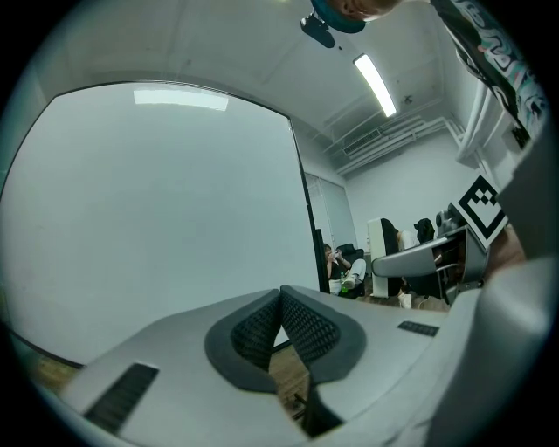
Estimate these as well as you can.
The depth of the whiteboard at <158, 210> is 211 mm.
Relative to the camera, the spot at <378, 157> is deeper than the spot at <369, 113> by 713 mm.
The camera is separated from the spot at <314, 184> by 2576 mm.
